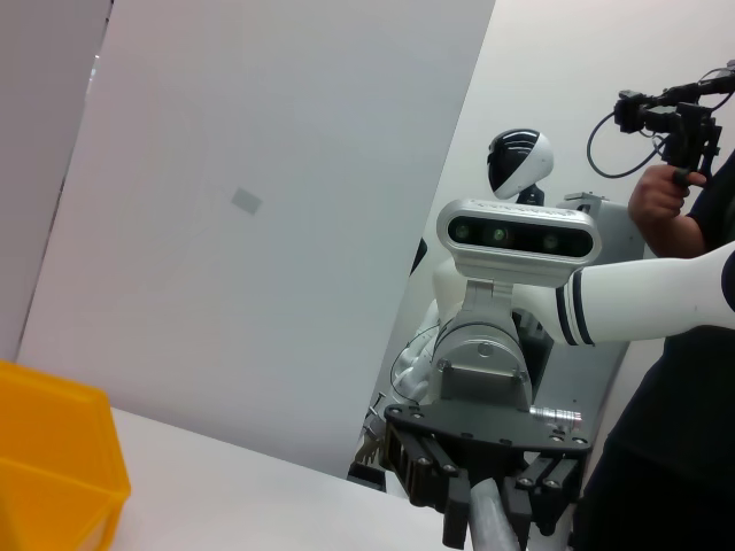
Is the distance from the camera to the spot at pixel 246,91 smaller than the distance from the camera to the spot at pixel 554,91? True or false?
True.
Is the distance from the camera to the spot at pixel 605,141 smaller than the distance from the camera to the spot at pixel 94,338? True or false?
False.
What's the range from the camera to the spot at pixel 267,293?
Around 32 inches.
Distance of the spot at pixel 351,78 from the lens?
Around 31 inches.
